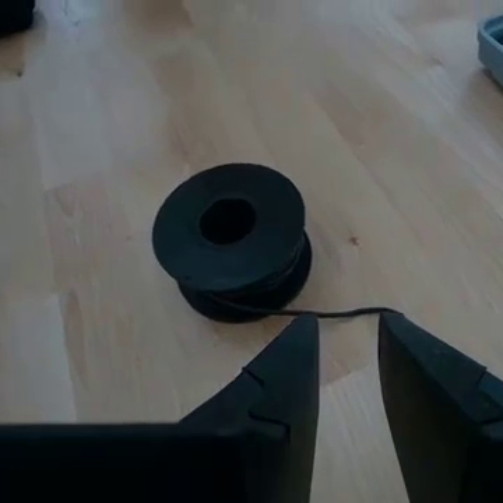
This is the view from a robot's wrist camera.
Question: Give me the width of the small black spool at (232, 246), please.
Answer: 6.1 centimeters

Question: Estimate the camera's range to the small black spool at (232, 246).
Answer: 18.6 centimeters

